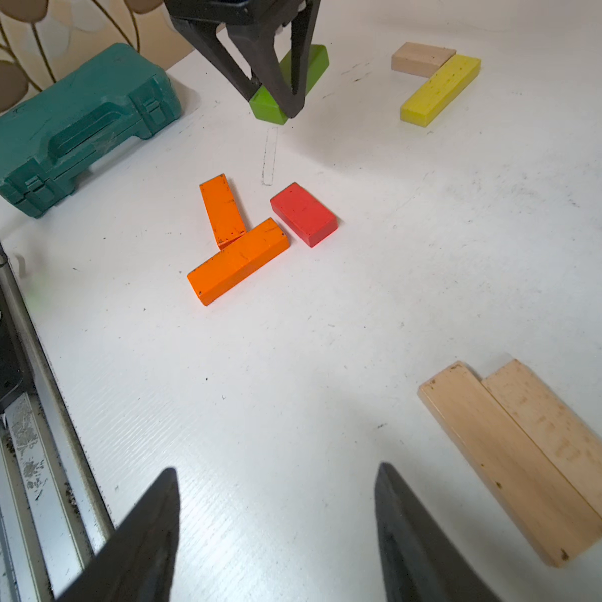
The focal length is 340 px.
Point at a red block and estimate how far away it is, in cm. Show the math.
Position in the image: (308, 218)
Edges: (290, 227), (317, 200)
Apparent size = sqrt((317 - 290)^2 + (227 - 200)^2) = 38 px
True size ≈ 3.3 cm
Distance from the camera = focal length * true size / apparent size = 340 * 3.3 / 38 = 29.5 cm
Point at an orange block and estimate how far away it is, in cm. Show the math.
Position in the image: (218, 274)
Edges: (194, 291), (281, 229)
Apparent size = sqrt((281 - 194)^2 + (291 - 229)^2) = 107 px
True size ≈ 8.9 cm
Distance from the camera = focal length * true size / apparent size = 340 * 8.9 / 107 = 28.3 cm
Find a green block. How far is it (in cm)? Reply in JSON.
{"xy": [265, 107], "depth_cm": 25.7}
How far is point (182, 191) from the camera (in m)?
0.378
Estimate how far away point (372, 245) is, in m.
0.275
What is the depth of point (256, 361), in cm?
25.1
